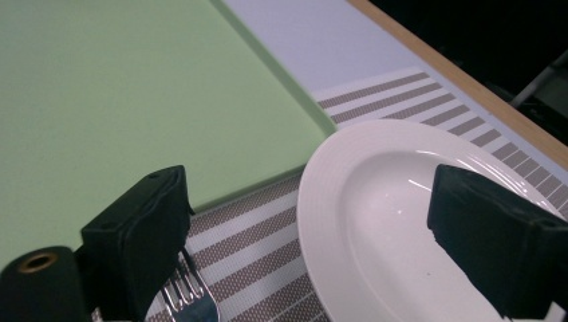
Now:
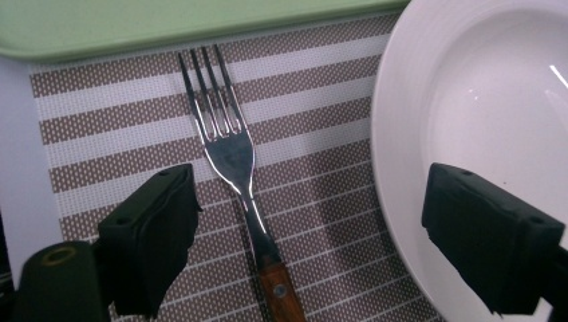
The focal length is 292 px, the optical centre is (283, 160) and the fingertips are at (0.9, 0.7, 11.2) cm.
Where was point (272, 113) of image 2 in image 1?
[227, 270]
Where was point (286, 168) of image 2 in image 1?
[249, 316]
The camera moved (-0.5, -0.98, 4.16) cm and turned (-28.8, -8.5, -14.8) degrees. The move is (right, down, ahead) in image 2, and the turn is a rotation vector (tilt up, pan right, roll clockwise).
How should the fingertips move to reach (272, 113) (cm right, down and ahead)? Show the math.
Same point in image 1: (227, 270)
Lens distortion: small
Without the rotation = (227, 270) rotated by (28.8, 8.5, 14.8) degrees = (267, 108)
Parallax in x = 267 − 272 = -5 px, too small to triangulate
Depth by eye ≈ 15.2 cm
Right of the camera = (x − centre x) × depth / focal length = (272 − 283) × 15.2 / 292 = -0.6 cm
Down from the camera = (y − centre y) × depth / focal length = (113 − 160) × 15.2 / 292 = -2.4 cm
Offset = (right, down, depth) − fingertips = (-0.6, -2.4, 15.2) − (0.9, 0.7, 11.2) = (-1.5, -3.1, 4.0) cm
Between the fingers? no
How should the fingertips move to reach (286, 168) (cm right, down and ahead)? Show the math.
Same point in image 1: (249, 316)
Lens distortion: small, but the parallax is too slight for a reliable depth
Depth by eye ≈ 14.9 cm
Right of the camera = (x − centre x) × depth / focal length = (286 − 283) × 14.9 / 292 = 0.2 cm
Down from the camera = (y − centre y) × depth / focal length = (168 − 160) × 14.9 / 292 = 0.4 cm
Offset = (right, down, depth) − fingertips = (0.2, 0.4, 14.9) − (0.9, 0.7, 11.2) = (-0.7, -0.3, 3.7) cm
Between the fingers? no
